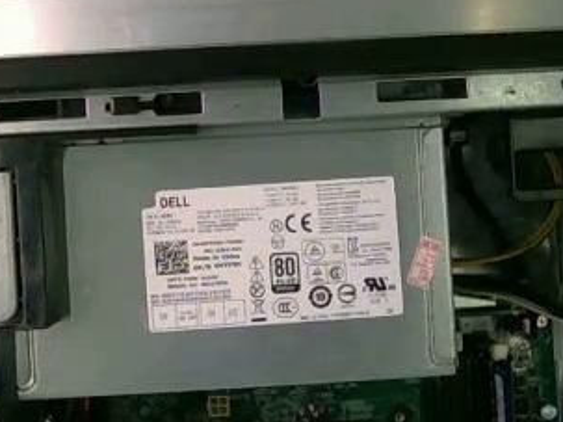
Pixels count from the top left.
- Pixel (363,0) — depth?
- roughly 38.3 centimeters
- how far past pixel (58,60) is pixel (173,15), depth-wise
- roughly 17.1 centimeters
- How far is pixel (251,307) from where the picture was taken?
- roughly 22.4 centimeters
